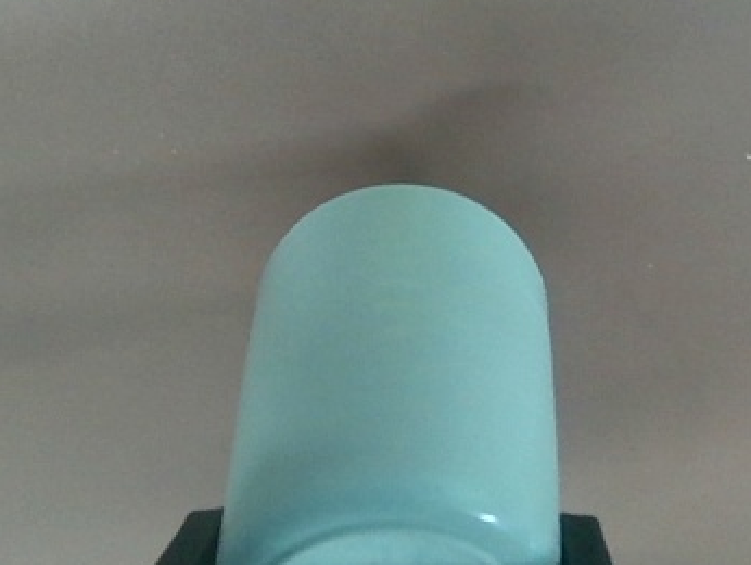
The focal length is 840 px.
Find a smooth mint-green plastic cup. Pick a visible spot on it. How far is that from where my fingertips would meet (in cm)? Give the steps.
Where the fingertips would meet: pixel (399, 555), depth ≈ 16.4 cm
Smooth mint-green plastic cup: pixel (389, 561), depth ≈ 12.7 cm
Forward = object depth - fingertip depth = 12.7 - 16.4 = -3.7 cm
Right of the fingertips ≈ 0.1 cm
Down from the fingertips ≈ -1.2 cm
Straight-line distance = √(forward² + right² + down²) = √((-3.7)² + 0.1² + (-1.2)²) = 3.9 cm
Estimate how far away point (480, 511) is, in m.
0.127
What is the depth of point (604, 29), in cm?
29.8
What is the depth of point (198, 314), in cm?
34.8
